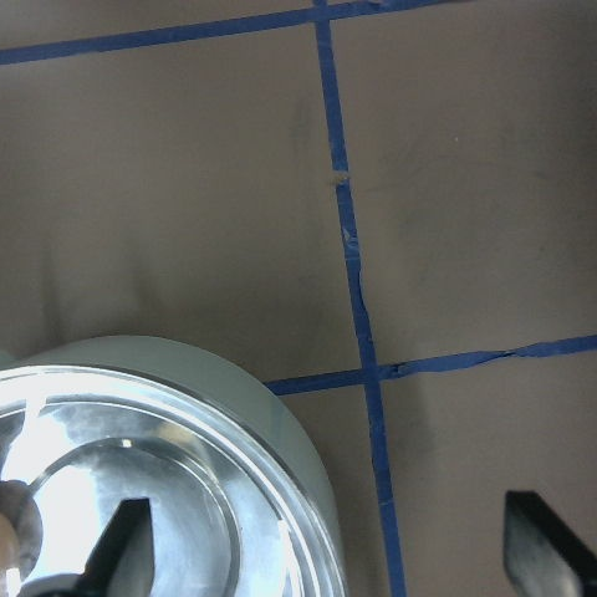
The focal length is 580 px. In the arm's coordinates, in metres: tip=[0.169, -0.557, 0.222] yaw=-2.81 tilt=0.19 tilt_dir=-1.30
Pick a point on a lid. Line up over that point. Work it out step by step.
Lid: at (36, 481)
Going straight down, the gripper lands at: (298, 413)
Gap right in the image ~ -0.150 m
Gap up in the image ~ -0.031 m
Image right, in the arm's axes = (cos(yaw), sin(yaw)) = (cos(-2.81), sin(-2.81)) = (-0.946, -0.326)
Image up, in the arm's axes = (-sin(yaw), cos(yaw)) = (0.326, -0.946)
Move = gap right * image right + gap up * image up = -0.150 * (-0.946, -0.326) + (-0.031) * (0.326, -0.946) = (0.132, 0.078) m
Target = tip + move = (0.169, -0.557) + (0.132, 0.078) = (0.301, -0.479) m
Distance to move = sqrt(0.132**2 + 0.078**2) = 0.153 m
Lined up before moving (within 0.02 m)? 0.153 >= 0.02, so no
